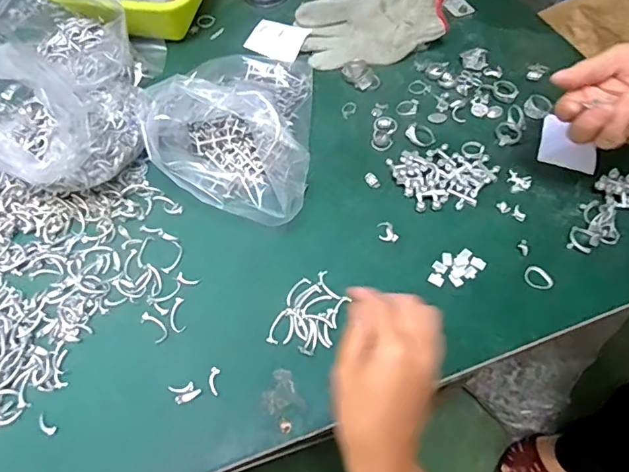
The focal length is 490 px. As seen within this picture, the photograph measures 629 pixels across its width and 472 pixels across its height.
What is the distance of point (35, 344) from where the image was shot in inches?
16.17

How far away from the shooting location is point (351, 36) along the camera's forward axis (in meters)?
0.61

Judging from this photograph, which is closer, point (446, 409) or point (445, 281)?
point (445, 281)

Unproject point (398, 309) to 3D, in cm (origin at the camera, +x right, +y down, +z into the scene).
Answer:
(6.0, 5.3, 36.5)

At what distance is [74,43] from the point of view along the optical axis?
0.53 meters

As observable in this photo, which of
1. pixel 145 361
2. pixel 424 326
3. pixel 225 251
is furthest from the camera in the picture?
pixel 225 251

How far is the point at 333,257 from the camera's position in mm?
454

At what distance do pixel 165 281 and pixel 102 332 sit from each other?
6.8cm

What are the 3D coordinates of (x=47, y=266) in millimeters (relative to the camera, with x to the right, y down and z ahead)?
(-252, 28, 451)

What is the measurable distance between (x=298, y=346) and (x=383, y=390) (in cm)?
10.6

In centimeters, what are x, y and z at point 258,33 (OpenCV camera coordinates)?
(-7.2, -26.0, 60.8)

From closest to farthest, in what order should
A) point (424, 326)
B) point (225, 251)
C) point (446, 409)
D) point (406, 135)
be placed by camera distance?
point (424, 326) → point (225, 251) → point (406, 135) → point (446, 409)

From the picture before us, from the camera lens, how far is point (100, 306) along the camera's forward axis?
0.43 meters

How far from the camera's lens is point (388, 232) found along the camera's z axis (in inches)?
18.35

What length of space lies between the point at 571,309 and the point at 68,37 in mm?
586

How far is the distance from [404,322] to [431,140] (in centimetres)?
24.0

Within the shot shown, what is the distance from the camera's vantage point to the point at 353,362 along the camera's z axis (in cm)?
34.5

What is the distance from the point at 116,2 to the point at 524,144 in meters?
0.47

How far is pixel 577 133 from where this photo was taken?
388 mm

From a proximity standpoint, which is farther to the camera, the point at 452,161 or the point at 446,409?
the point at 446,409

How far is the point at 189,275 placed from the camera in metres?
0.45

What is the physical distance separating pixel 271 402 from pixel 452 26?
506mm

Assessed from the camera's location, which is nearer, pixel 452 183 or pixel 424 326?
pixel 424 326
